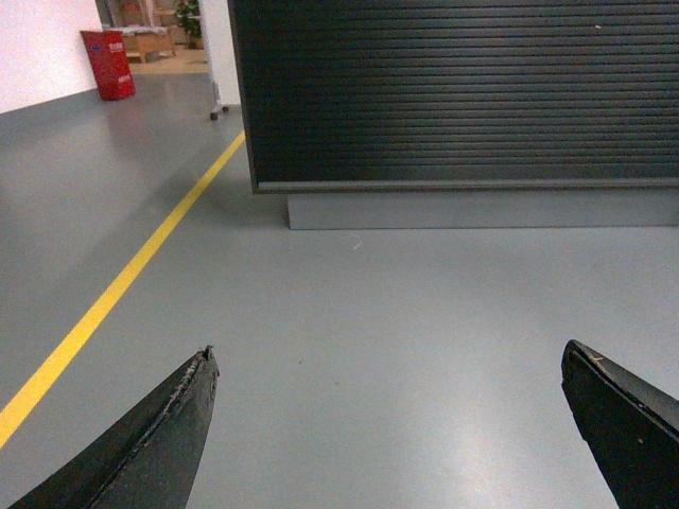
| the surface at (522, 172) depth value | 128.3 centimeters |
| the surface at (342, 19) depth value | 112.5 centimeters |
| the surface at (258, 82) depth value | 118.3 centimeters |
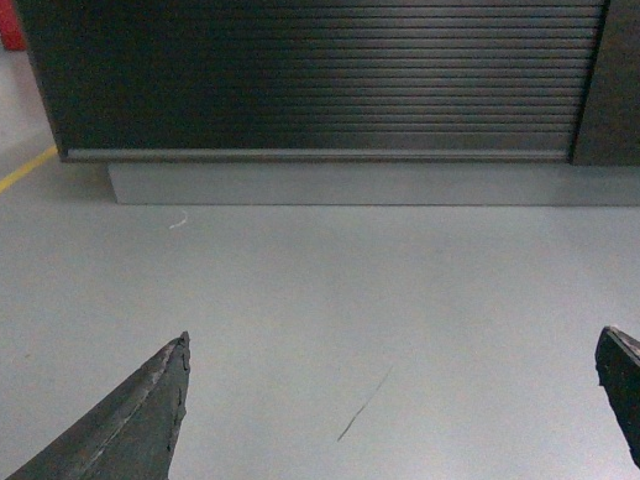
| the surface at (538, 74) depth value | 117.7 centimeters |
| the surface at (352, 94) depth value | 121.5 centimeters |
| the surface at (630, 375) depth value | 8.4 centimeters |
